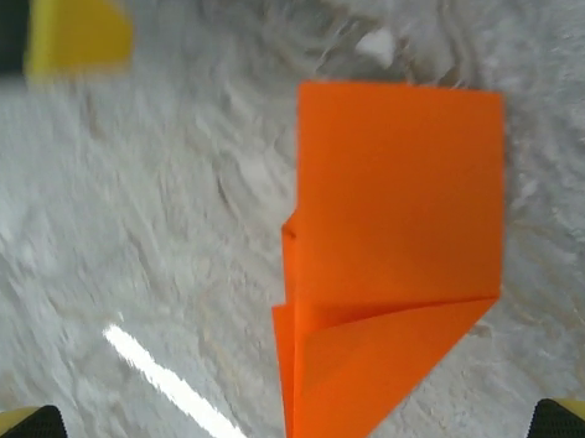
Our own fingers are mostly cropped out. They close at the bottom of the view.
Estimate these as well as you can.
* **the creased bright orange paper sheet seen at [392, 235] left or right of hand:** right
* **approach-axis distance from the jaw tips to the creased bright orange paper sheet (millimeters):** 121
